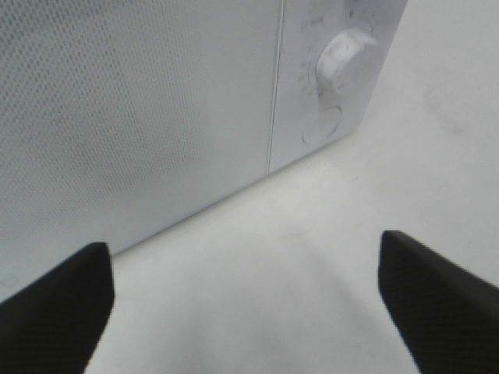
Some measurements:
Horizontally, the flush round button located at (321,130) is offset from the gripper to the right.
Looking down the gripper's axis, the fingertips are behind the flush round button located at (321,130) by 7 in.
